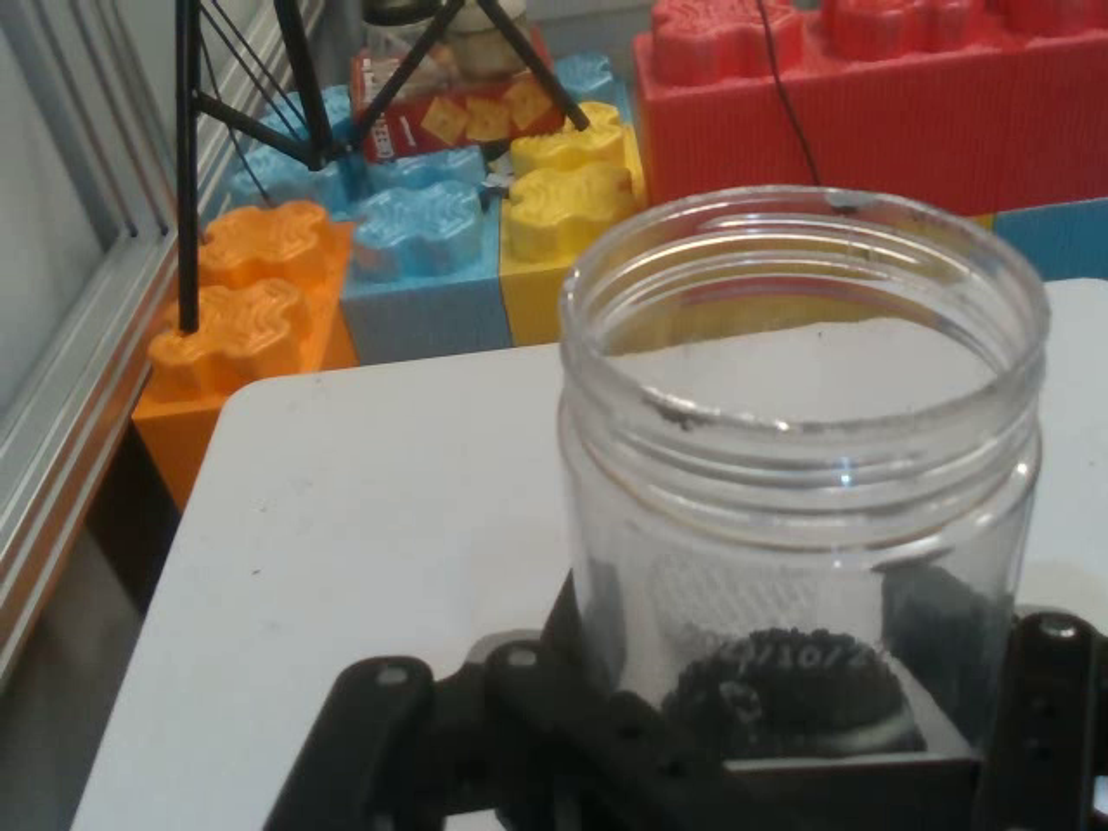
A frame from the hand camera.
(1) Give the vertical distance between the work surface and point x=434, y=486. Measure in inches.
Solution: 0.0 inches
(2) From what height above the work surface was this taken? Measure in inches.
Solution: 15.8 inches
